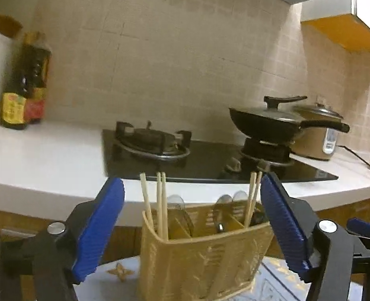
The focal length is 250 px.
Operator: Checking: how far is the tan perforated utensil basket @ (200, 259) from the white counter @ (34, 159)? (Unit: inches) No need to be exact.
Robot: 14
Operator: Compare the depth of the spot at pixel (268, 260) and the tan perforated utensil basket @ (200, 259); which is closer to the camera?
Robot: tan perforated utensil basket @ (200, 259)
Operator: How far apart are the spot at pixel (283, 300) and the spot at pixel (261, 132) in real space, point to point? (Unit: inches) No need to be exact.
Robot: 22
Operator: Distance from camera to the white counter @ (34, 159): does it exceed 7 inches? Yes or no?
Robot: Yes.
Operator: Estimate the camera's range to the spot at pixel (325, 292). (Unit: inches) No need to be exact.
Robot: 2
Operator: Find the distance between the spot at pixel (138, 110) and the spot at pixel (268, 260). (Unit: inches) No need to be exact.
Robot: 28
